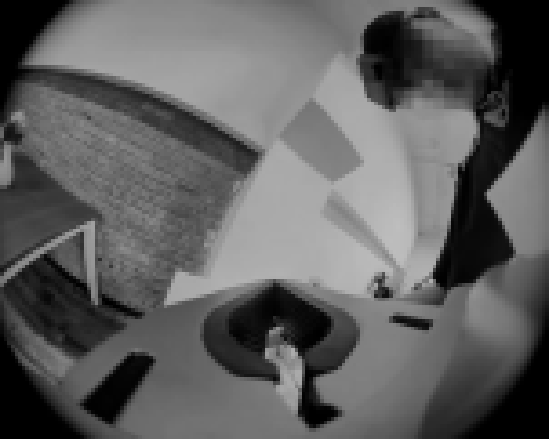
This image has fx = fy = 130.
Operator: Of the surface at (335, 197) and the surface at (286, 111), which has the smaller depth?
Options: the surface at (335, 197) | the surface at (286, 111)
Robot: the surface at (286, 111)
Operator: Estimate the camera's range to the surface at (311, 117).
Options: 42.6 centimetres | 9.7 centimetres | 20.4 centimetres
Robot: 42.6 centimetres
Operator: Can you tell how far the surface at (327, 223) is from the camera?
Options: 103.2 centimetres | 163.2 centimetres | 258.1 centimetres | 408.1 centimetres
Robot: 103.2 centimetres
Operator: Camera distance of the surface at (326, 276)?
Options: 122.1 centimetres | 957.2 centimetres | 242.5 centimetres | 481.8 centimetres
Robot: 122.1 centimetres
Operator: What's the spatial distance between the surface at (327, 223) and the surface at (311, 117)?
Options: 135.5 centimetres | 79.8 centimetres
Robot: 79.8 centimetres
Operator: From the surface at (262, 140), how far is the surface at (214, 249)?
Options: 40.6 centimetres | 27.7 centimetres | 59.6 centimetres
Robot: 59.6 centimetres
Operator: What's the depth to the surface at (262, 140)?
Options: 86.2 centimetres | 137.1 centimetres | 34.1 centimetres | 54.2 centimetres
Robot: 54.2 centimetres
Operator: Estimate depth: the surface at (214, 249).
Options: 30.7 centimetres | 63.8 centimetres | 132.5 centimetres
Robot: 63.8 centimetres
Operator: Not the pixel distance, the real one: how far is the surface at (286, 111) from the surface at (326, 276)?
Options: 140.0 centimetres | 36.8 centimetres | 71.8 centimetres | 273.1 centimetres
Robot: 140.0 centimetres
